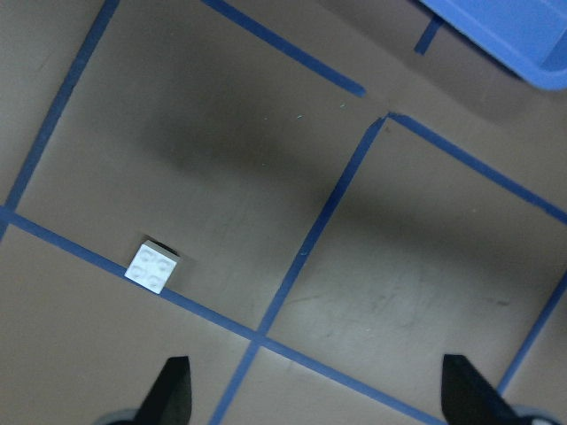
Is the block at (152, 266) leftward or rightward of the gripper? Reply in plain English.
Measured against the claw, the block at (152, 266) lies left.
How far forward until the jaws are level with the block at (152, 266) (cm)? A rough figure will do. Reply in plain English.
The fingertips would come level with the block at (152, 266) after a forward move of 18 cm.
